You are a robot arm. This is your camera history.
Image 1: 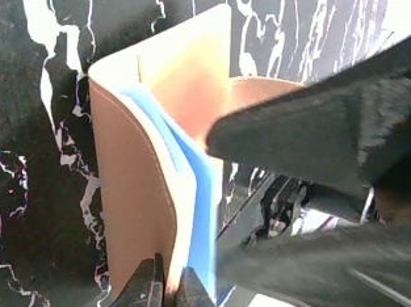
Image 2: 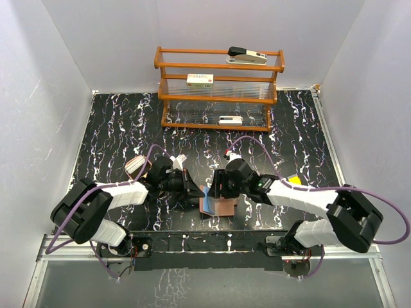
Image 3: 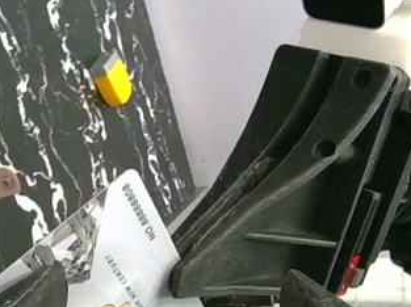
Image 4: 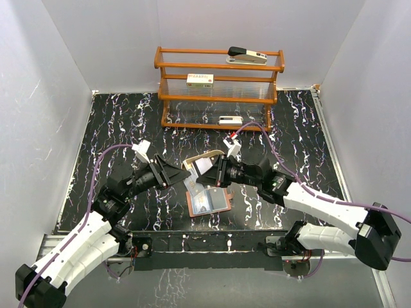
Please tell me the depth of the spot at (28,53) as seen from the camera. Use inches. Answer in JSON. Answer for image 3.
{"estimate_in": 18.4}

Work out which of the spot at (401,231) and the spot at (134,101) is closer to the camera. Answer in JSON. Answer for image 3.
{"estimate": "spot at (401,231)"}

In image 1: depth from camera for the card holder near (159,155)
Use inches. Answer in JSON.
{"estimate_in": 5.0}

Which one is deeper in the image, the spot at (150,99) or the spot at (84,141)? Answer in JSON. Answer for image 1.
{"estimate": "spot at (84,141)"}

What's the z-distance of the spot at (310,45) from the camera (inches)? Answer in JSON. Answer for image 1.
{"estimate_in": 15.6}

